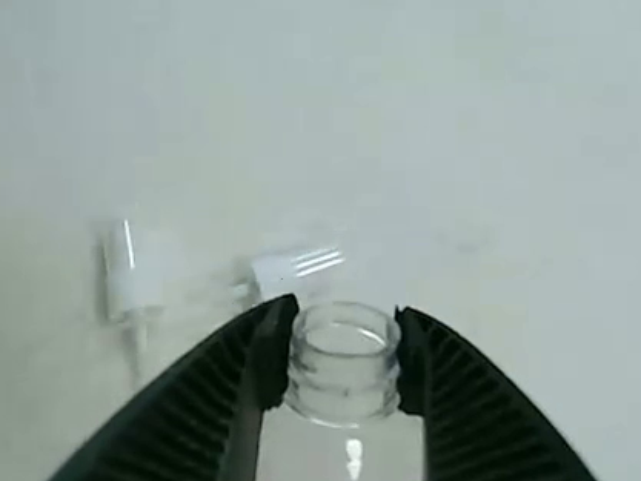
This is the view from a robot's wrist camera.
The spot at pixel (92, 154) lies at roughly 33 centimetres from the camera.
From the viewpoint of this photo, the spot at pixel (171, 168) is 33 centimetres away.
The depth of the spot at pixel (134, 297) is 32 centimetres.
